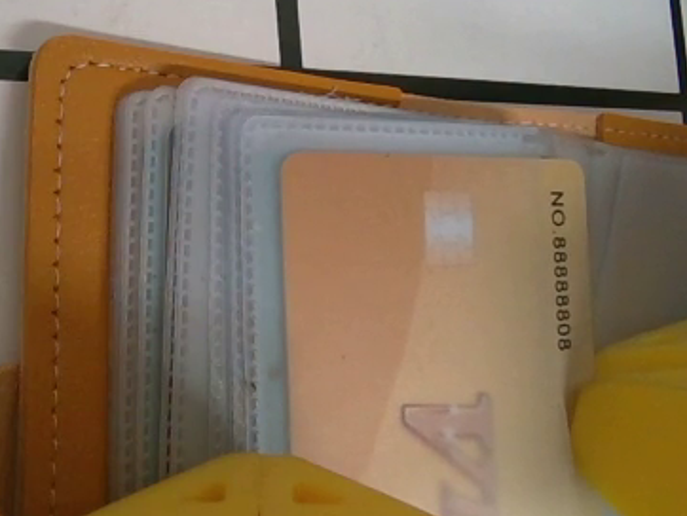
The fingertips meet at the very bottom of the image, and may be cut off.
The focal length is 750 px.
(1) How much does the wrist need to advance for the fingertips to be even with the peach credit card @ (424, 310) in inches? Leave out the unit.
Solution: 0.7
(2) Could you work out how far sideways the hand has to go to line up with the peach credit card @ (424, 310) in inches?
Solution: right: 0.9
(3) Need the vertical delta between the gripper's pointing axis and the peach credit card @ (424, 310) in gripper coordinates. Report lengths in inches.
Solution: up: 0.6
